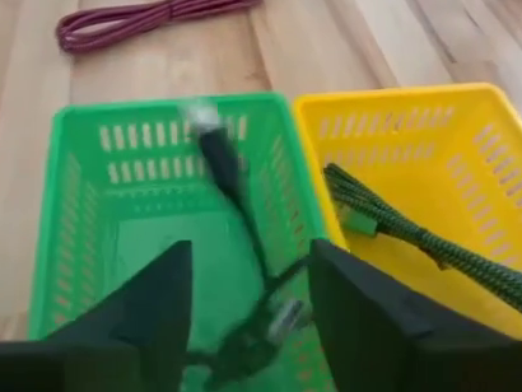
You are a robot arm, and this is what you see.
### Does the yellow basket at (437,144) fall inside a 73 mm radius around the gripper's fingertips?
No

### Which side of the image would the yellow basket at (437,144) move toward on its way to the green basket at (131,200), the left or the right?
Left

